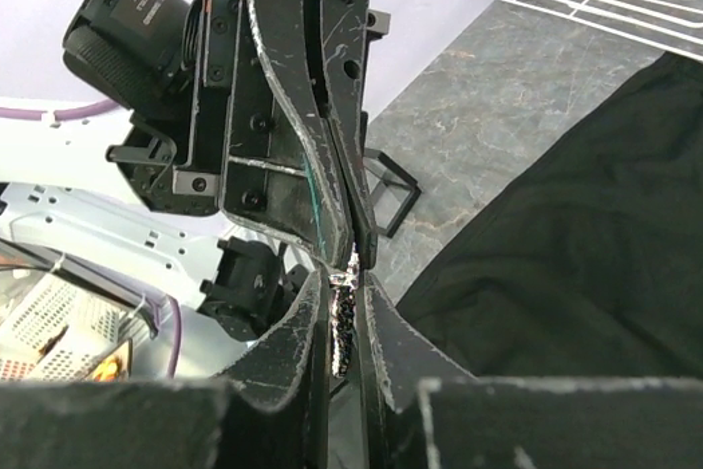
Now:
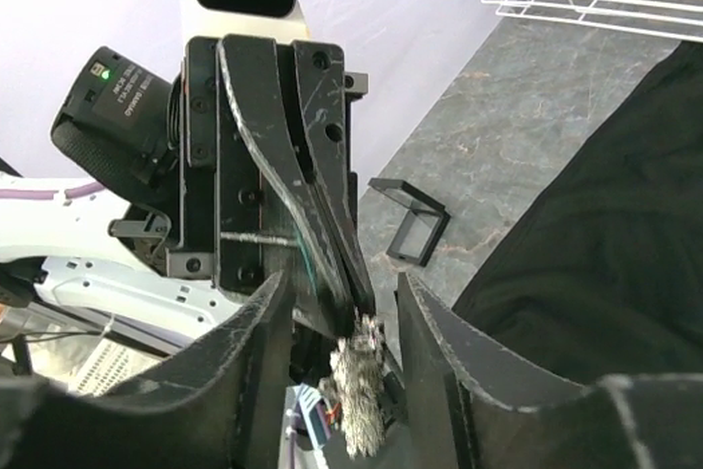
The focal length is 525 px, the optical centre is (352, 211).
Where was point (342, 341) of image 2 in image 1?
moved
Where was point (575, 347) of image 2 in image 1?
[529, 330]
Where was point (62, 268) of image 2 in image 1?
[23, 201]
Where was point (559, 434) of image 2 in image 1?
on the gripper
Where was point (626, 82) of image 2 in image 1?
[606, 83]
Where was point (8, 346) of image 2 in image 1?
out of view
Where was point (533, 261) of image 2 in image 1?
[498, 245]
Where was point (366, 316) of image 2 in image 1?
moved
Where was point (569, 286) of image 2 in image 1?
[531, 272]
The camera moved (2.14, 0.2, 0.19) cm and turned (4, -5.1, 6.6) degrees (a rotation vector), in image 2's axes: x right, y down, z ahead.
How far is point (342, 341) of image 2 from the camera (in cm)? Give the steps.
Same point in image 1: it moved, so can't triangulate
Depth by eye ≈ 14.0 cm
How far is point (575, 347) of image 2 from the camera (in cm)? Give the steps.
Same point in image 1: (529, 330)
Lens distortion: small
Without the rotation = (529, 330) rotated by (-4, 5.1, -6.6) degrees = (602, 349)
Disparity in x = 602 - 575 = 27 px
Pixels from centre = 602 - 352 = 250 px
Depth = (focal length * move right - pixels from centre * move ahead) / disparity = (525 * 2.14 - 250 * 0.19) / 27 = (1123.5 - 47.5) / 27 = 1076 / 27 = 39.9 cm
